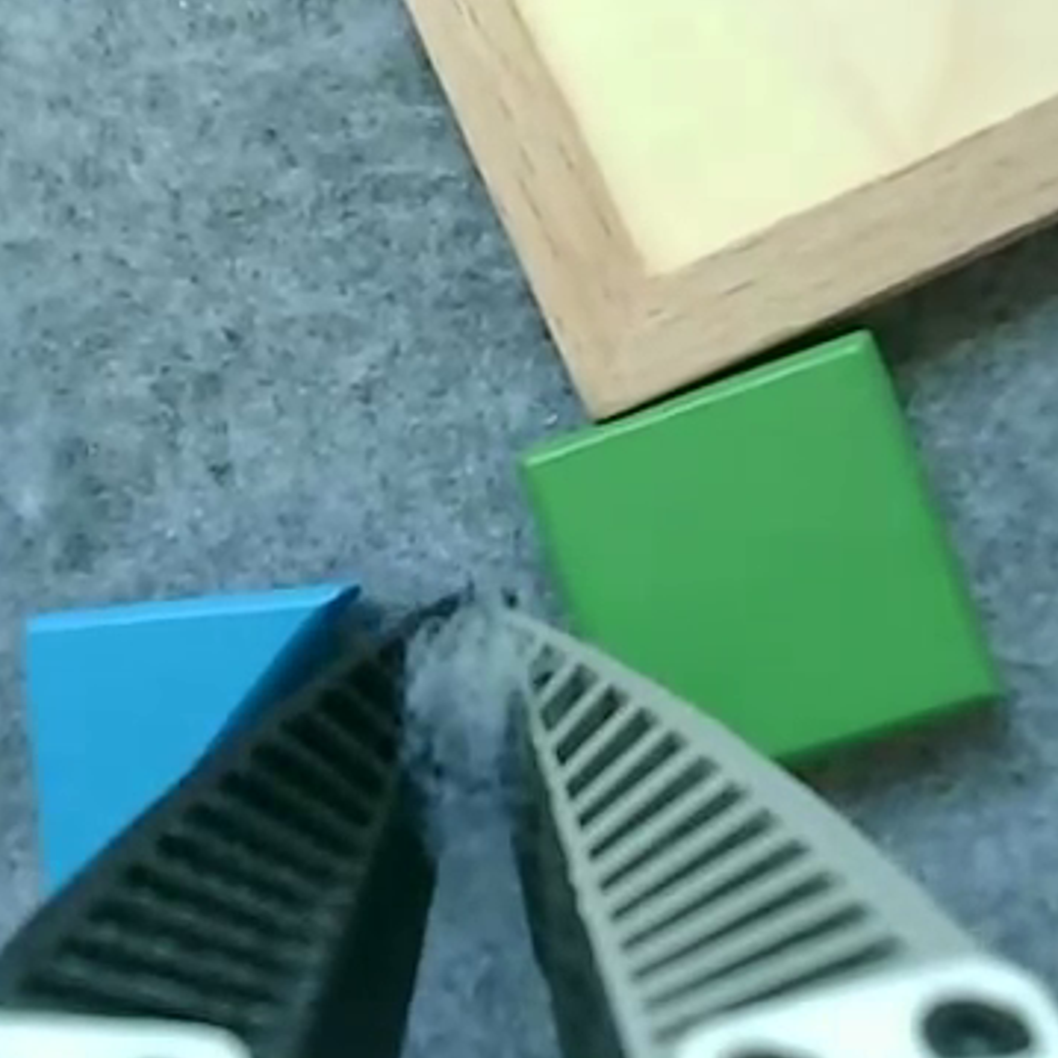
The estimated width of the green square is 3.3 centimeters.
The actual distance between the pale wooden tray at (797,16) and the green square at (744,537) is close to 5.1 centimeters.
